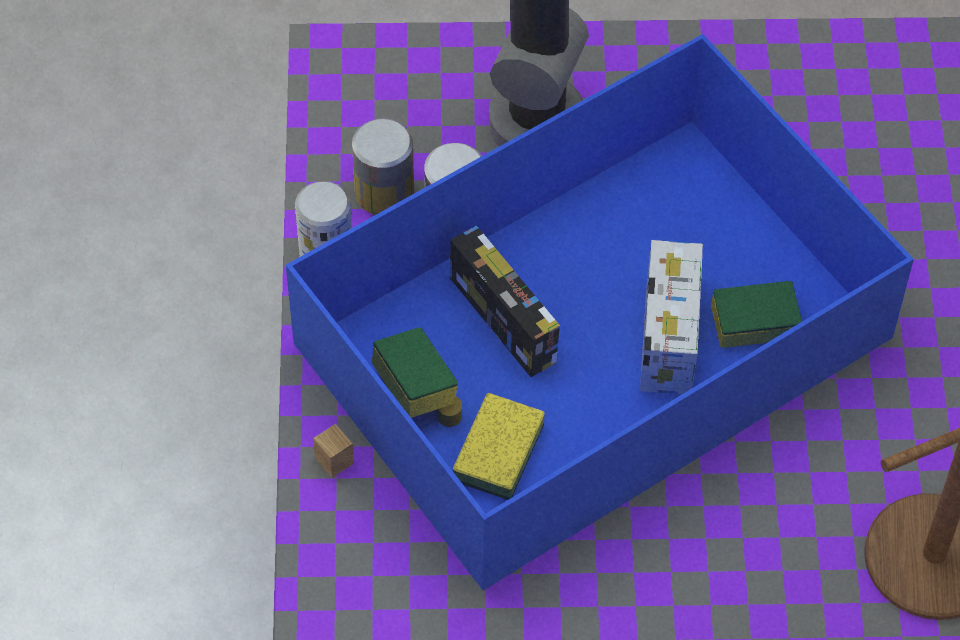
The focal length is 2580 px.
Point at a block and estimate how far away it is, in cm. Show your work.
Position in the image: (333, 450)
Edges: (318, 460), (349, 440)
Apparent size = sqrt((349 - 318)^2 + (460 - 440)^2) = 37 px
Actual size ≈ 4.5 cm
Depth = focal length * actual size / apparent size = 2580 * 4.5 / 37 = 313.8 cm
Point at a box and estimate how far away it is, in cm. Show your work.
Position in the image: (671, 317)
Edges: (667, 392), (676, 242)
Apparent size = sqrt((676 - 667)^2 + (392 - 242)^2) = 150 px
Actual size ≈ 17.8 cm
Depth = focal length * actual size / apparent size = 2580 * 17.8 / 150 = 306.2 cm
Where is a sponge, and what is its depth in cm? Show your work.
Position in the image: (499, 446)
Edges: (469, 433), (528, 458)
Apparent size = sqrt((528 - 469)^2 + (458 - 433)^2) = 64 px
Actual size ≈ 7.5 cm
Depth = focal length * actual size / apparent size = 2580 * 7.5 / 64 = 302.3 cm
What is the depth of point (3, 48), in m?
4.227
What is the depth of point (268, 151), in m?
4.119
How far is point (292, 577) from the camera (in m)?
2.929
